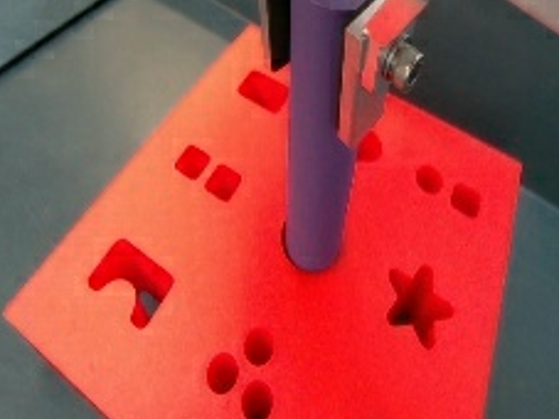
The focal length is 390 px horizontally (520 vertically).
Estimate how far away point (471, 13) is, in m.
0.302
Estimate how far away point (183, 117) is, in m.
0.272
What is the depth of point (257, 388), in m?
0.189
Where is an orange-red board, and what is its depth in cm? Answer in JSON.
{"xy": [247, 361], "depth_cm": 19.1}
